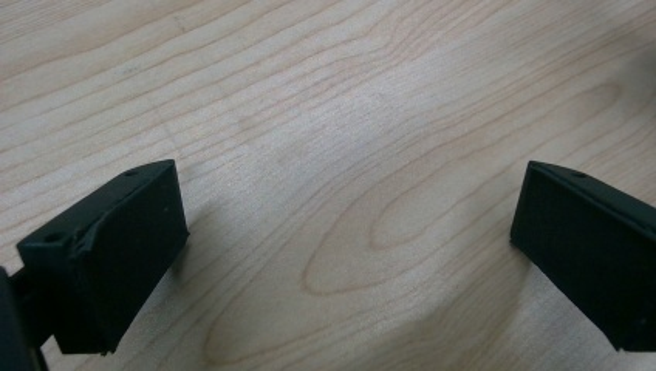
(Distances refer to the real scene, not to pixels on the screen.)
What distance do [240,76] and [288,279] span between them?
0.07 metres

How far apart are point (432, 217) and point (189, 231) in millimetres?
72

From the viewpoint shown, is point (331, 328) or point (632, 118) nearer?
point (331, 328)

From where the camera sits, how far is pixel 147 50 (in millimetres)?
123

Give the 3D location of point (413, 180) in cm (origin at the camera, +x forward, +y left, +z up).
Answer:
(10.5, -2.7, 0.2)

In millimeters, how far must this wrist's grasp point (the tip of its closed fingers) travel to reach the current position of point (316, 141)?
13

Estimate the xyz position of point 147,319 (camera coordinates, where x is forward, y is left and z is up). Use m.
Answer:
(0.090, 0.049, -0.036)

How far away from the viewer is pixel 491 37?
12.7cm

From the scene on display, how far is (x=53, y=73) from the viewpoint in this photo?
0.12 m

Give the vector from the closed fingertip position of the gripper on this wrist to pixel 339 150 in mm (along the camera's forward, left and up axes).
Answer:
(1, 1, 7)

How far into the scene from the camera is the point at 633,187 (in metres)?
0.10

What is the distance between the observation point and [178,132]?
11.0 cm

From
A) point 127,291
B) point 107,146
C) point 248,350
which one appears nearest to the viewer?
point 127,291

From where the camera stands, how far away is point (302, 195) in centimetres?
10.3

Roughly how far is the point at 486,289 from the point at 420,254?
2.0cm

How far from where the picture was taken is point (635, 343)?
0.06 meters

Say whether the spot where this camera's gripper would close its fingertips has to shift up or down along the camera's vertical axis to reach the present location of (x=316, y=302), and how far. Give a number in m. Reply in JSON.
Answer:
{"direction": "down", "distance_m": 0.037}

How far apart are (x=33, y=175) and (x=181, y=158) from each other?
0.05 meters

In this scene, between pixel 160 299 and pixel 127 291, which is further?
pixel 160 299

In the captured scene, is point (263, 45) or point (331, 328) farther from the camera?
point (263, 45)

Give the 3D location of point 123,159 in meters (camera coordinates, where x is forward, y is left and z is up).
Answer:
(0.107, 0.066, 0.008)

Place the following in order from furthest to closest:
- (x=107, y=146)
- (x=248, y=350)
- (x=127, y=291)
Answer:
1. (x=107, y=146)
2. (x=248, y=350)
3. (x=127, y=291)

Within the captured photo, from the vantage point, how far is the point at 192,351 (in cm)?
8.7

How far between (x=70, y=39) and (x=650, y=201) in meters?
0.20

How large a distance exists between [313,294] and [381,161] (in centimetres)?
4.6

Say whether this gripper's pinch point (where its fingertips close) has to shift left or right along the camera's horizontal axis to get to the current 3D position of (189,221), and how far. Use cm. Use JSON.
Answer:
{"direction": "left", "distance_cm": 4.6}

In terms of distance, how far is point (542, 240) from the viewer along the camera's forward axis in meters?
0.08
